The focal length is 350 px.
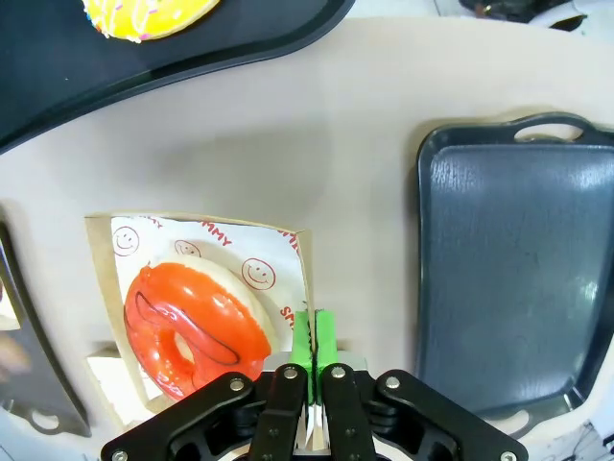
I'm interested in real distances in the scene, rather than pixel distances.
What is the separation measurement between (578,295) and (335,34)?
383mm

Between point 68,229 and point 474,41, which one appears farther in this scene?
point 68,229

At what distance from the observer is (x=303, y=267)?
0.144 metres

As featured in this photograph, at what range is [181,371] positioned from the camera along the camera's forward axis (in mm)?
159

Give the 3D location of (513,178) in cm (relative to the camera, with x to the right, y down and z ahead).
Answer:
(19.0, -5.6, 28.6)

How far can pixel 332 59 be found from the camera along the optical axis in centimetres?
25.5

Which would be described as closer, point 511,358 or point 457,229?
point 457,229

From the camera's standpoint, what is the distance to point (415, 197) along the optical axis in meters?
0.284

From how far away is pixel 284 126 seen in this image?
27.8cm

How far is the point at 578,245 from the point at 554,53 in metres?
0.204

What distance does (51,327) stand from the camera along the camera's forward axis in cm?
37.1

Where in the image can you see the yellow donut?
(144,15)

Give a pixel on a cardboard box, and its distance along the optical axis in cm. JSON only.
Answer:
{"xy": [294, 253], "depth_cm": 14.6}

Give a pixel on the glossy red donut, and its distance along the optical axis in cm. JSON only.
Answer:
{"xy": [193, 327], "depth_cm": 14.0}

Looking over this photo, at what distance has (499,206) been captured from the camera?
29.5 cm

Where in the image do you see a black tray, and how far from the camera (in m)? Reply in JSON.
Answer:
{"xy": [518, 269], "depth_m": 0.314}

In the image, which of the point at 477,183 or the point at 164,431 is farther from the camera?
the point at 477,183

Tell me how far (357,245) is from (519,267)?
0.574 ft

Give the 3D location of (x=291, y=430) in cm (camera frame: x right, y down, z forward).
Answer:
(-0.5, 4.7, 7.6)

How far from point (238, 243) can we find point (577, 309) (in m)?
0.406

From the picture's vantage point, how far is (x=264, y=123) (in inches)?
10.97
